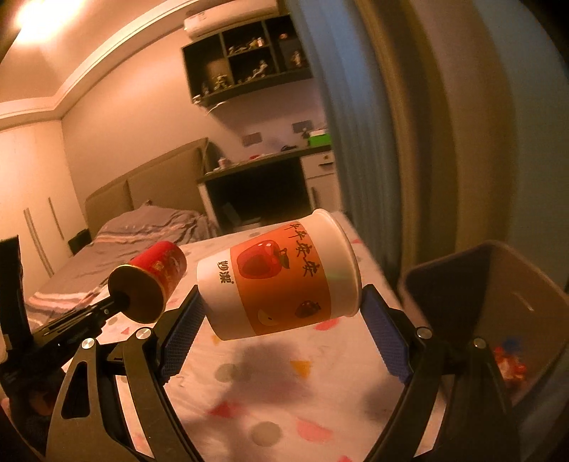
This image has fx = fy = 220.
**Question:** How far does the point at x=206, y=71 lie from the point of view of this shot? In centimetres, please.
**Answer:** Approximately 142.8 centimetres.

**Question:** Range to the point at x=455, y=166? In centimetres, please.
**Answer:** Approximately 29.8 centimetres.

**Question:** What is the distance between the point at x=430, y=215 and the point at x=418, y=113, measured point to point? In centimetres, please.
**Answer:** Approximately 20.4 centimetres.

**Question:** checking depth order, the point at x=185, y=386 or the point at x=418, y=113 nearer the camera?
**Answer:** The point at x=185, y=386.

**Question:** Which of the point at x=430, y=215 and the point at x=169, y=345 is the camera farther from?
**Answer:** The point at x=430, y=215.

